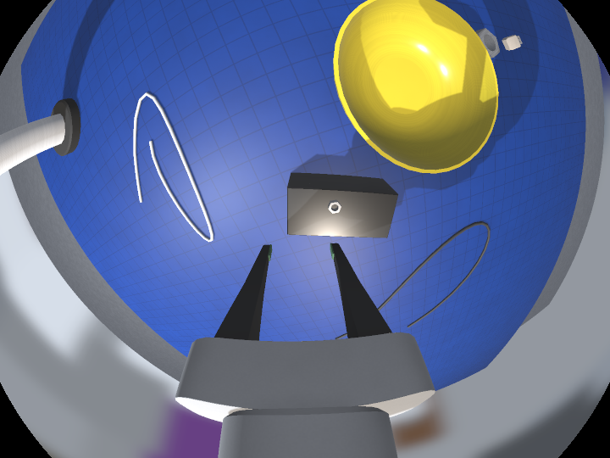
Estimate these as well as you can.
**Question:** Give the 3D distance separating the box at (354, 198) and the bowl at (416, 83). [m]
**Answer:** 0.135

**Question:** If I'm looking through this camera, how far away is pixel (289, 33), in m?
**Answer:** 0.135

**Question:** If you measured straight from pixel (544, 215) to the nut at (334, 209) with a ruler, what would you get, in m?
**Answer:** 0.447

